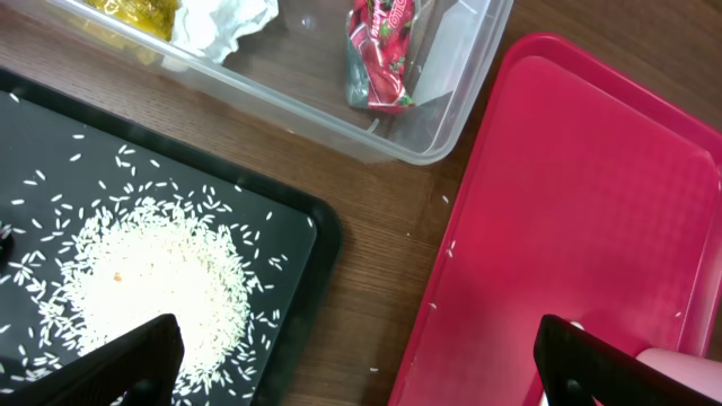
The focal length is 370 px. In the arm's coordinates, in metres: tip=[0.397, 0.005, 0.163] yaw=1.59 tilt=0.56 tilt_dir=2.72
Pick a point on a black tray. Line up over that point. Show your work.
Black tray: at (306, 241)
Where the gripper would land: (298, 261)
Offset right in the image: about 0.005 m
Offset up in the image: about 0.014 m
Image right, in the arm's axes = (cos(yaw), sin(yaw)) = (cos(1.59), sin(1.59)) = (-0.019, 1.000)
Image up, in the arm's axes = (-sin(yaw), cos(yaw)) = (-1.000, -0.019)
Move = offset right * image right + offset up * image up = 0.005 * (-0.019, 1.000) + 0.014 * (-1.000, -0.019) = (-0.014, 0.005) m
New position = tip + move = (0.397, 0.005) + (-0.014, 0.005) = (0.383, 0.010) m
Distance to move = sqrt((-0.014)^2 + 0.005^2) = 0.015 m
Lined up before moving (within 0.02 m)? 0.015 < 0.02, so yes
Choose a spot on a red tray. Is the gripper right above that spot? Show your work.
Red tray: at (587, 203)
Where the gripper would land: (298, 261)
Offset right in the image: about 0.258 m
Offset up in the image: about 0.046 m
Image right, in the arm's axes = (cos(yaw), sin(yaw)) = (cos(1.59), sin(1.59)) = (-0.019, 1.000)
Image up, in the arm's axes = (-sin(yaw), cos(yaw)) = (-1.000, -0.019)
Move = offset right * image right + offset up * image up = 0.258 * (-0.019, 1.000) + 0.046 * (-1.000, -0.019) = (-0.051, 0.257) m
New position = tip + move = (0.397, 0.005) + (-0.051, 0.257) = (0.346, 0.262) m
Distance to move = sqrt((-0.051)^2 + 0.257^2) = 0.262 m
Lined up (within 0.02 m)? 0.262 >= 0.02, so no
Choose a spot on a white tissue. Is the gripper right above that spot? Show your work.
White tissue: at (227, 21)
Where the gripper would land: (298, 261)
Offset right in the image: about -0.048 m
Offset up in the image: about 0.150 m
Image right, in the arm's axes = (cos(yaw), sin(yaw)) = (cos(1.59), sin(1.59)) = (-0.019, 1.000)
Image up, in the arm's axes = (-sin(yaw), cos(yaw)) = (-1.000, -0.019)
Move = offset right * image right + offset up * image up = -0.048 * (-0.019, 1.000) + 0.150 * (-1.000, -0.019) = (-0.149, -0.051) m
New position = tip + move = (0.397, 0.005) + (-0.149, -0.051) = (0.248, -0.046) m
Distance to move = sqrt((-0.149)^2 + (-0.051)^2) = 0.157 m
Lined up (within 0.02 m)? 0.157 >= 0.02, so no
